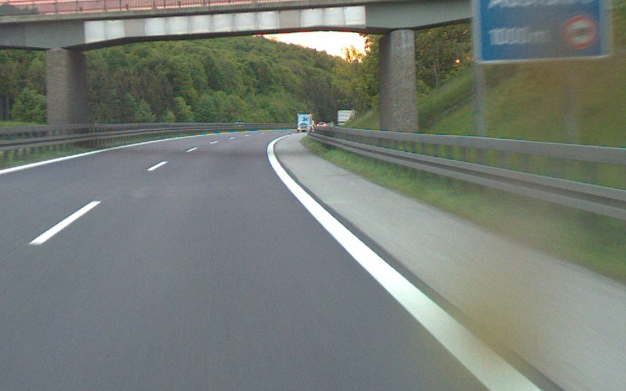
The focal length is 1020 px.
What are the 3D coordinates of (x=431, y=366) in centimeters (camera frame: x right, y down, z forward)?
(74, 103, 668)

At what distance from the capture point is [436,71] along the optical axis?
67519 millimetres

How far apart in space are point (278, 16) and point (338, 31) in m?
5.15

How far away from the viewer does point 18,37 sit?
45447 mm

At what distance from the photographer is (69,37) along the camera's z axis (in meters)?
45.4

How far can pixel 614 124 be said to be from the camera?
24136 millimetres

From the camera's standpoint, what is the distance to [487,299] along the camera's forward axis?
9.15m

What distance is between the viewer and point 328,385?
609cm

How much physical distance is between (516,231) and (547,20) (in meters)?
6.70

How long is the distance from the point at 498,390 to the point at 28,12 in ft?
139

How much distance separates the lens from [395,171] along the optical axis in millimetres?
26634

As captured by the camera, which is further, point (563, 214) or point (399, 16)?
point (399, 16)

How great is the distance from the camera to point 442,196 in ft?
62.1

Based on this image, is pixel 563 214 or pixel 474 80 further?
pixel 474 80

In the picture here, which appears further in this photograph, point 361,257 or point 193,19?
point 193,19

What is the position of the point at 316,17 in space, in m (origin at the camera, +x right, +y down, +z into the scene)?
(0.14, -7.48, 44.90)

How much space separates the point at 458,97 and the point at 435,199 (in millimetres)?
33094

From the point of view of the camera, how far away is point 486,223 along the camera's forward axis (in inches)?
605

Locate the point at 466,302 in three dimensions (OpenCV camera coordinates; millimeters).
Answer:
(1307, 865, 9019)

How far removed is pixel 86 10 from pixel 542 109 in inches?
885

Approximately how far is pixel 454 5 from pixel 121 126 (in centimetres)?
2312

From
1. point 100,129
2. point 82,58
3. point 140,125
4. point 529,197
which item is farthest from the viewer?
point 140,125

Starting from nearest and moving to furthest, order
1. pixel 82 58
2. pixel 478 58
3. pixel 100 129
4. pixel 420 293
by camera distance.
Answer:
pixel 420 293 < pixel 478 58 < pixel 82 58 < pixel 100 129
